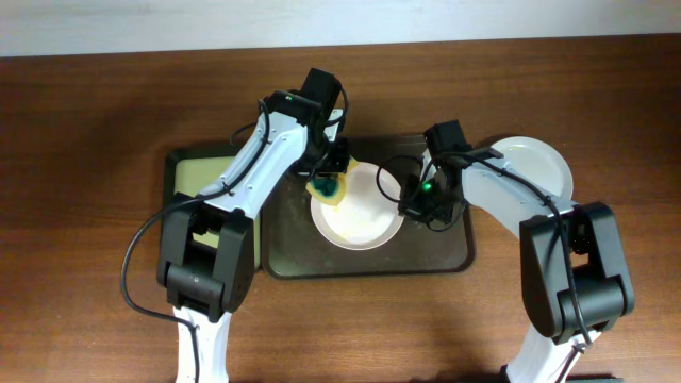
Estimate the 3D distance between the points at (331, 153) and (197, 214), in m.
0.314
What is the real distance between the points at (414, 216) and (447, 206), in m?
0.070
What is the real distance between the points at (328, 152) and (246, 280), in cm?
29.8
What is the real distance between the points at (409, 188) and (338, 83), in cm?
22.5
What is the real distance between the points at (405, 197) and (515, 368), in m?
0.317
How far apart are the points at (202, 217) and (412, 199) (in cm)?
41.5
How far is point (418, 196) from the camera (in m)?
0.844
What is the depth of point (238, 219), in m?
0.504
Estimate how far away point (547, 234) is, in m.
0.488
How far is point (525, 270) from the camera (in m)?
0.520
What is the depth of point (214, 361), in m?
0.623
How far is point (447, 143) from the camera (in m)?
0.761
